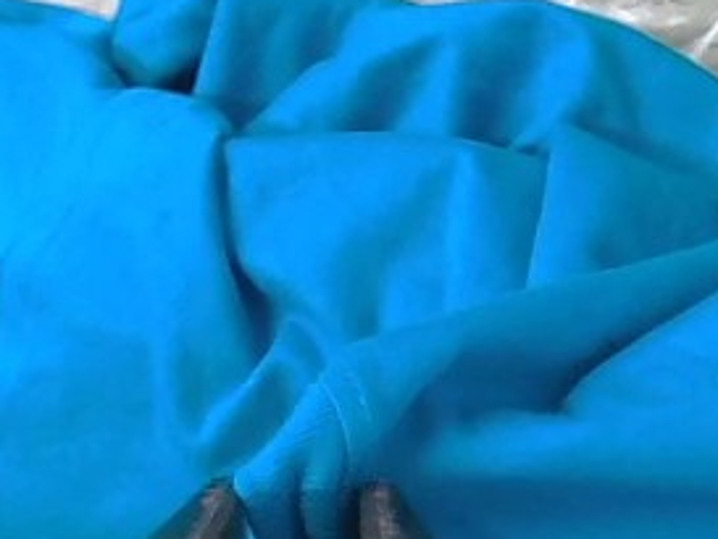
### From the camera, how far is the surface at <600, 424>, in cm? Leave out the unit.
16.1

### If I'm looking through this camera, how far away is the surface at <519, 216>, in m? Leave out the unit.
0.241

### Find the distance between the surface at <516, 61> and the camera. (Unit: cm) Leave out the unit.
26.3

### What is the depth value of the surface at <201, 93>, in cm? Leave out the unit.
29.3

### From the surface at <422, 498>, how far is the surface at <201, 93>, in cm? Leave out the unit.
16.9

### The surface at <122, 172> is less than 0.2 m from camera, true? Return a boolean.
false

